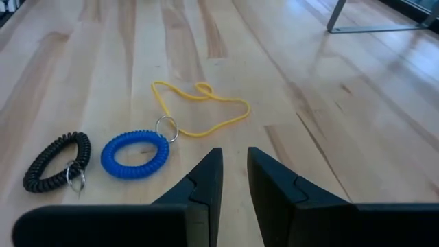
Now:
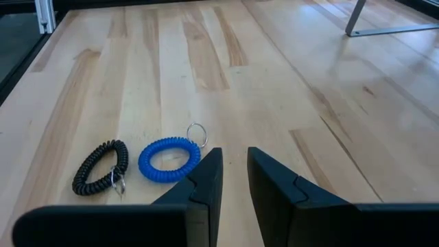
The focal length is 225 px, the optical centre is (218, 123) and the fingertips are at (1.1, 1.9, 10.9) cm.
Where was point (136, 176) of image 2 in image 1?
[97, 172]
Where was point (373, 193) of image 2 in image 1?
[343, 192]
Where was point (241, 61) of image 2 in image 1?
[220, 53]
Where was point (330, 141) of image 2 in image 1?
[304, 138]
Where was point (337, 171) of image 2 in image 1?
[309, 168]
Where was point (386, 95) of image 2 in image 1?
[362, 93]
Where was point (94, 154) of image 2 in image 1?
[51, 147]
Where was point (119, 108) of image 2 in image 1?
[85, 97]
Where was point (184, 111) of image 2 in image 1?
[156, 103]
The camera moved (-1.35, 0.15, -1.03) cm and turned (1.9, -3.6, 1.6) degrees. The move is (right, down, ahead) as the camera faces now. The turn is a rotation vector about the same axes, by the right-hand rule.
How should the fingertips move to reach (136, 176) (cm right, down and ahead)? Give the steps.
Match in image 1: (97, 172)
Lens distortion: small
Corrected for the turn = (97, 172) rotated by (-1.9, 3.6, -1.6) degrees = (115, 181)
Parallax in x = 115 - 136 = -21 px
Pixels from centre = 115 - 218 = -103 px
Depth = (focal length * move right - pixels from centre * move ahead) / parallax = (225 * (-1.35) - (-103) * (-1.03)) / (-21) = (-303.75 - 106.09) / (-21) = -409.84 / (-21) = 19.5 cm
Right of the camera = (x - centre x) * depth / focal length = (136 - 218) * 19.5 / 225 = -7.1 cm
Down from the camera = (y - centre y) * depth / focal length = (176 - 123) * 19.5 / 225 = 4.6 cm
From the fingertips = (right, down, depth) - fingertips = (-7.1, 4.6, 19.5) - (1.1, 1.9, 10.9) = (-8.2, 2.7, 8.6) cm
Would closing now pinch that exact spot? no
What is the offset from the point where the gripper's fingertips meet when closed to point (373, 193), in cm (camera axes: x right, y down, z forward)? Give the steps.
Match in image 1: (343, 192)
Lens distortion: small
Corrected for the turn = (343, 192) rotated by (-1.9, 3.6, -1.6) degrees = (366, 199)
Parallax in x = 366 - 373 = -7 px, too small to triangulate
Estimated depth: about 18.9 cm
Right of the camera: about 13.2 cm
Down from the camera: about 6.0 cm
From the fingertips = (right, down, depth) - fingertips = (13.2, 6.0, 18.9) - (1.1, 1.9, 10.9) = (12.1, 4.1, 8.0) cm
Would closing now pinch that exact spot? no
